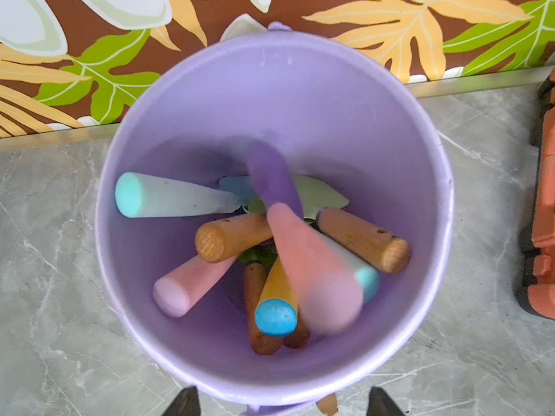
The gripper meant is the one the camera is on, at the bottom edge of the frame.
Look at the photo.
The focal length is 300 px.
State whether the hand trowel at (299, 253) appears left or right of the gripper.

Right.

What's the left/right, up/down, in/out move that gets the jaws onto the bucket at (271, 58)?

0.6 cm to the left / 10.1 cm up / 16.5 cm forward.

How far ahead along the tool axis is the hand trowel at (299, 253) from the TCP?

~8.6 cm.

